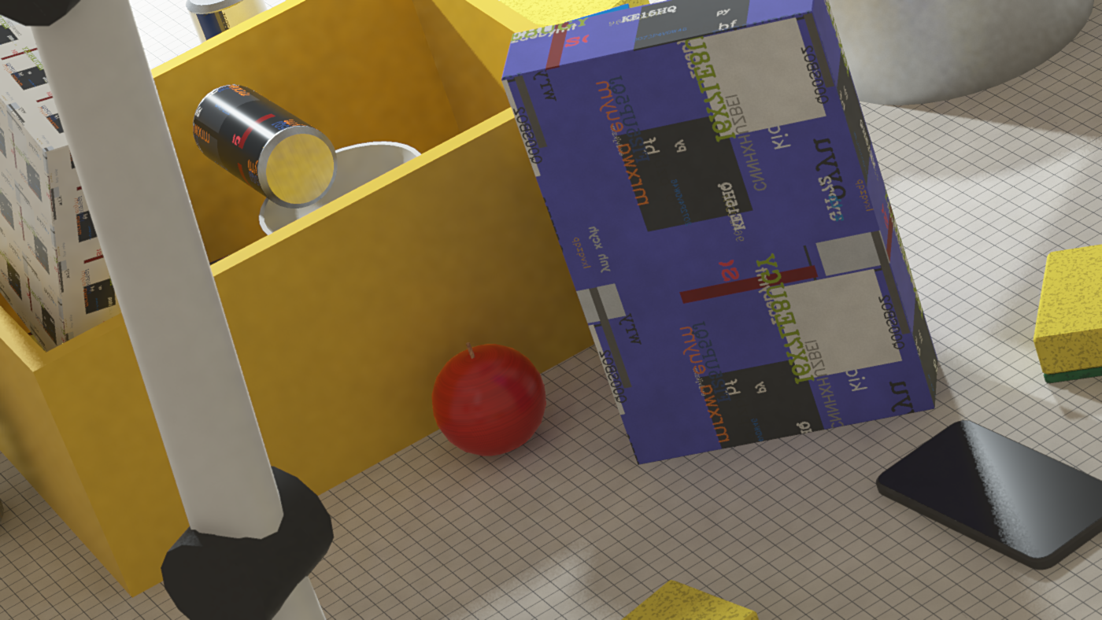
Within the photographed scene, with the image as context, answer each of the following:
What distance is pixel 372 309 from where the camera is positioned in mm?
2517

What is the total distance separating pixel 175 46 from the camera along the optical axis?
10.366ft

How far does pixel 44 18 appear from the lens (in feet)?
6.50

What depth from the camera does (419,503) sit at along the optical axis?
8.214 feet

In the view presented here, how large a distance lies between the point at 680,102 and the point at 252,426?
0.34 m

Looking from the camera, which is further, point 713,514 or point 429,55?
point 429,55

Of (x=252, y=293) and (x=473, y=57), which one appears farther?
(x=473, y=57)

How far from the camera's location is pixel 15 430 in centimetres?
260.9

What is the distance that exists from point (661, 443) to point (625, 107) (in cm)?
23.1

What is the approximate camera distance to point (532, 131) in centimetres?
234.6

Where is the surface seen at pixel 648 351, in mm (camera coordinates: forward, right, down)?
(2419, 57, 24)

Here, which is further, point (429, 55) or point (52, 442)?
point (429, 55)

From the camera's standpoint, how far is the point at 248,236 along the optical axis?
2790 millimetres

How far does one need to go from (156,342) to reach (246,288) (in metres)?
0.37

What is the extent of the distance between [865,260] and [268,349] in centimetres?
37.8

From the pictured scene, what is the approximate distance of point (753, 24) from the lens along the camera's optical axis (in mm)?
2293

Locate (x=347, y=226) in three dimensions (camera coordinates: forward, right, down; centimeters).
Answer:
(248.9, -12.3, -5.0)
